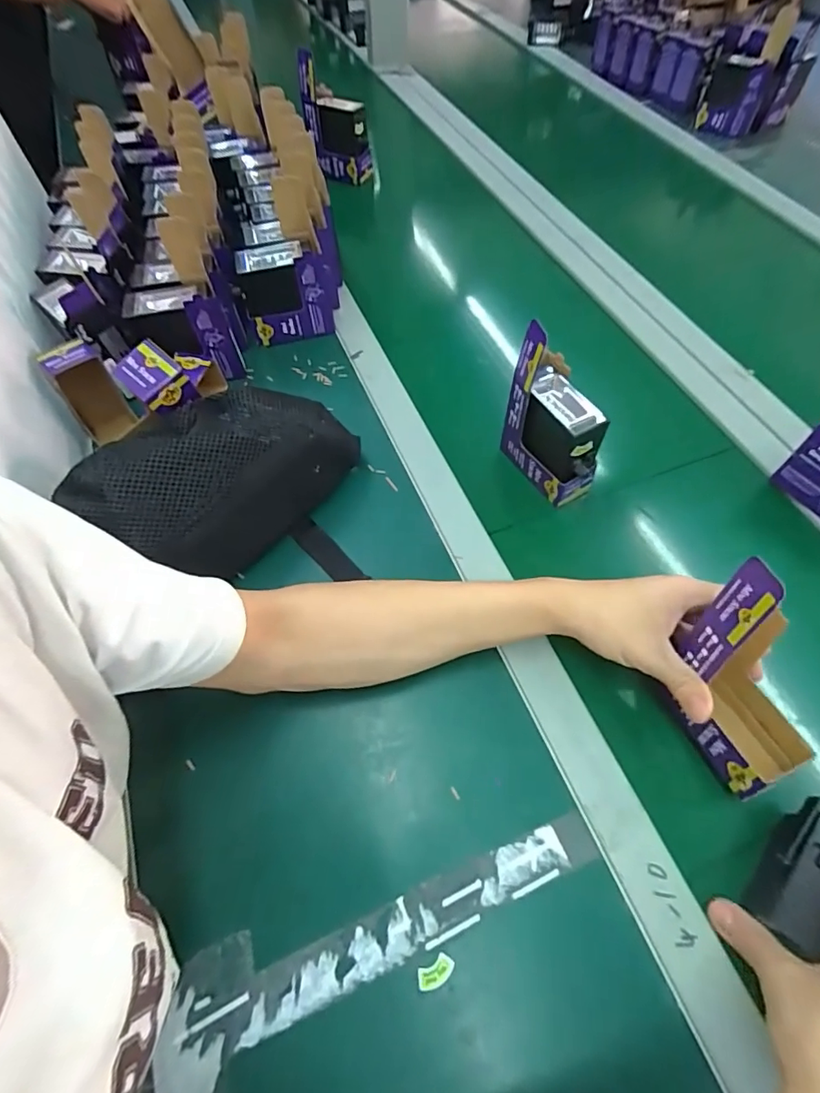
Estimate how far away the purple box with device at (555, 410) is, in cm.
46.1
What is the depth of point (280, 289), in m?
0.570
